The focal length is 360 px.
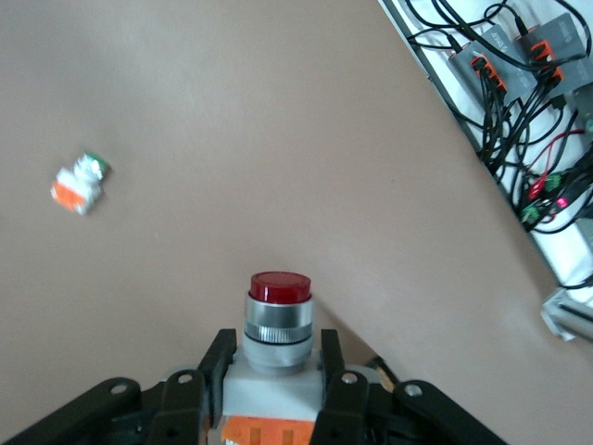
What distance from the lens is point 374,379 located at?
48.3cm

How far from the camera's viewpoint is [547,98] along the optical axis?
49.1 centimetres

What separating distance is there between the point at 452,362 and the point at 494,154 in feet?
1.021

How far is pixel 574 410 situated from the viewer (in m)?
0.585

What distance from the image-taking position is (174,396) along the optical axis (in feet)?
0.345

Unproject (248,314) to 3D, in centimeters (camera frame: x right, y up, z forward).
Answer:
(-2.0, -3.4, 13.9)

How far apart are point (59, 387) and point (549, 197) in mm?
707

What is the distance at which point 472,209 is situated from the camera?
50.5 cm

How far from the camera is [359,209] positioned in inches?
18.86

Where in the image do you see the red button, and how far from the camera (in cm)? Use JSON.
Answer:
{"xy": [277, 320], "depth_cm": 13.3}

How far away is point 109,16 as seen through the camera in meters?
0.401

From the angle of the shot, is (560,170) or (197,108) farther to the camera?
(560,170)

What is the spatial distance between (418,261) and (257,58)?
0.341 m

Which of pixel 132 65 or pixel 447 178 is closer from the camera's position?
pixel 132 65

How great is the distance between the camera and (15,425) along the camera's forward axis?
1.485ft

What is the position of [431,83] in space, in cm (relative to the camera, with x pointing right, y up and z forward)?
(17.3, 18.7, 47.0)

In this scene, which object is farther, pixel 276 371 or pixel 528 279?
pixel 528 279

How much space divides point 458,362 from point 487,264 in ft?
0.509
